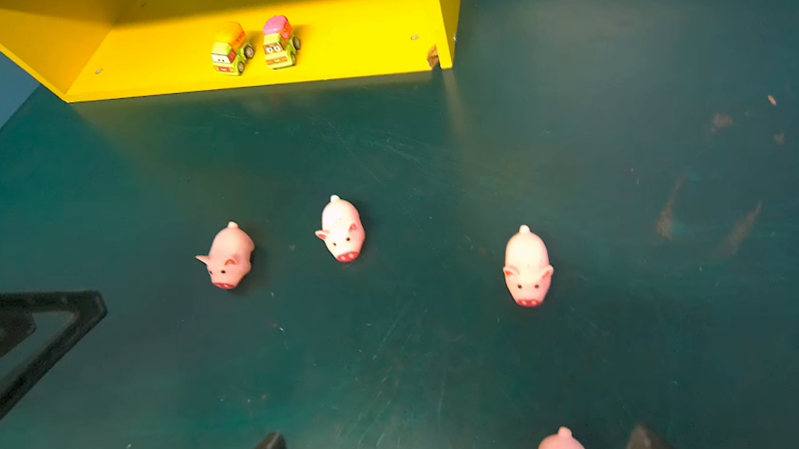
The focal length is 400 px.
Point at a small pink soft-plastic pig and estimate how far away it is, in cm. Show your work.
Location: (232, 248)
Edges: (213, 241), (245, 274)
Size in pixels = √((245 - 213)² + (274 - 241)²) = 46 px
True size ≈ 3.7 cm
Distance from the camera = focal length × true size / size in pixels = 400 × 3.7 / 46 = 32.2 cm
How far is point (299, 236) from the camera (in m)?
0.36
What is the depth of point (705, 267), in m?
0.28
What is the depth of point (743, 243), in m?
0.28
